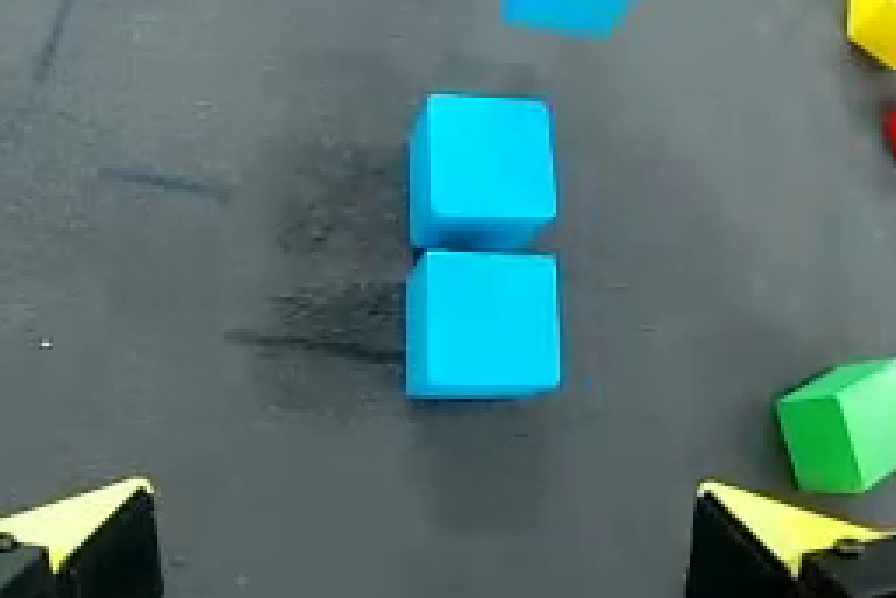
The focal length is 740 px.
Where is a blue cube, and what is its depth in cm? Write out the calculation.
Location: (477, 305)
Edges: (483, 253), (483, 396)
Apparent size = 396 − 253 = 143 px
Actual size ≈ 3.2 cm
Depth = focal length × actual size / apparent size = 740 × 3.2 / 143 = 16.6 cm
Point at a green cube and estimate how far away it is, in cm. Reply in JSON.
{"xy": [852, 421], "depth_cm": 16.8}
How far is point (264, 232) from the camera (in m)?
0.19
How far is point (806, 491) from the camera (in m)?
0.19
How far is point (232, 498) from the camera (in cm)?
16.6
